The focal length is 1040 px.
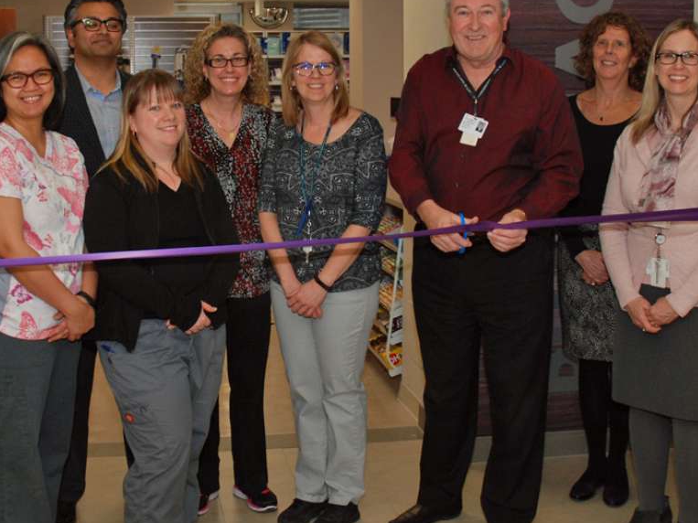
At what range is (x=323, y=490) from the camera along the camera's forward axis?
3.82 m

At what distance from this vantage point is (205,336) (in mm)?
3143

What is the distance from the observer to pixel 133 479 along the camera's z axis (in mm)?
3071

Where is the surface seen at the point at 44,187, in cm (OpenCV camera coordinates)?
(-88, -21, 295)

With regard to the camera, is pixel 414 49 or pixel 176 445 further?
pixel 414 49

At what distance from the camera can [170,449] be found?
3.03m

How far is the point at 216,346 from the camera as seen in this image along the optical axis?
3188 mm

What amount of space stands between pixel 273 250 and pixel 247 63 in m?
0.65

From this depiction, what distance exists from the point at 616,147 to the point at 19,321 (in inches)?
79.7

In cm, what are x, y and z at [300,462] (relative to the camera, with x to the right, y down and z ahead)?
(-18, 73, 381)

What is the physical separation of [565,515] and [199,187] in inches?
76.1

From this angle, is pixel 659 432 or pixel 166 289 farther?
pixel 659 432

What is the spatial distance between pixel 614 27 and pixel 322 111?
120 cm

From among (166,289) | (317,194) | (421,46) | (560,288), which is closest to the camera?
(166,289)

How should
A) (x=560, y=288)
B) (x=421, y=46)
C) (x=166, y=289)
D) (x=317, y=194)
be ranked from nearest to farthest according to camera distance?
1. (x=166, y=289)
2. (x=317, y=194)
3. (x=560, y=288)
4. (x=421, y=46)

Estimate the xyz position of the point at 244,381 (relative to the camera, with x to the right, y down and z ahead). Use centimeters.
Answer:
(-38, 43, 376)

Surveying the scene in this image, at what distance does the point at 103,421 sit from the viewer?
5.08 meters

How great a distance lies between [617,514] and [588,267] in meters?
0.94

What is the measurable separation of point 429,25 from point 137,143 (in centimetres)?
223

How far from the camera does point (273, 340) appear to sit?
7.15 metres

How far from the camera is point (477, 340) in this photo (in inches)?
143

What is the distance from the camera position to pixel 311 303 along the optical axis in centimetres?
348

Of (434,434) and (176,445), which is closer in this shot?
(176,445)
